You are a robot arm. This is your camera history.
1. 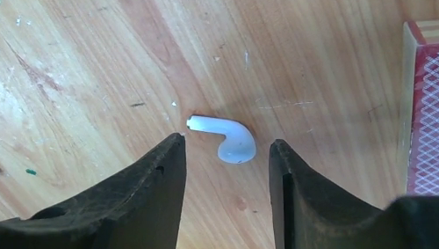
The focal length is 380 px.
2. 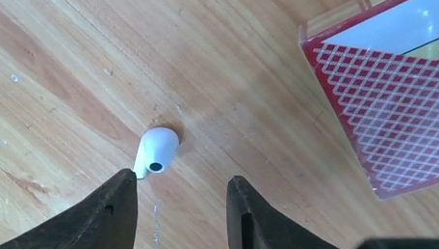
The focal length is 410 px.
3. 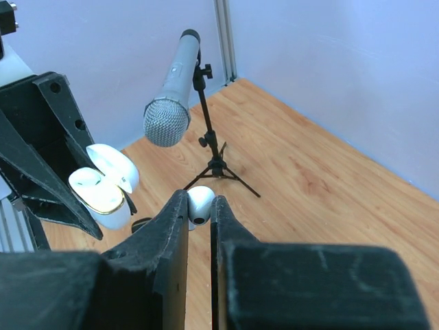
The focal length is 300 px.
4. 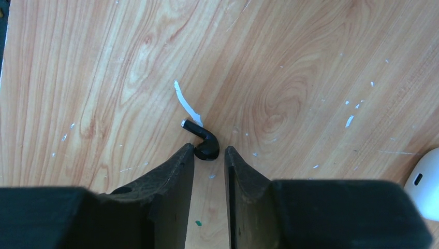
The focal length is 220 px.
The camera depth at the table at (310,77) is 13.7 cm.
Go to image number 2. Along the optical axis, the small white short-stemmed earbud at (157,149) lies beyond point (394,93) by 3.6 cm.
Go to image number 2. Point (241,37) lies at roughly 15.0 cm from the camera.
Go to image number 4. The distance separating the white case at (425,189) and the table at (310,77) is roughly 10.6 cm.
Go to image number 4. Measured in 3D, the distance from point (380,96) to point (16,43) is 22.4 cm.
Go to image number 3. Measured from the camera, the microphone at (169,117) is 28.5 cm away.
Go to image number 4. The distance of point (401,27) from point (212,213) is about 17.2 cm.
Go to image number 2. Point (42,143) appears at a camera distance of 19.1 cm.
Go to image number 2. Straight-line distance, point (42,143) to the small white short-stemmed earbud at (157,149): 6.5 cm.
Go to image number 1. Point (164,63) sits 15.5 cm from the camera.
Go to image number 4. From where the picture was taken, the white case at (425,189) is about 14.4 cm away.
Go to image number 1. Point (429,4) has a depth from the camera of 11.8 cm.
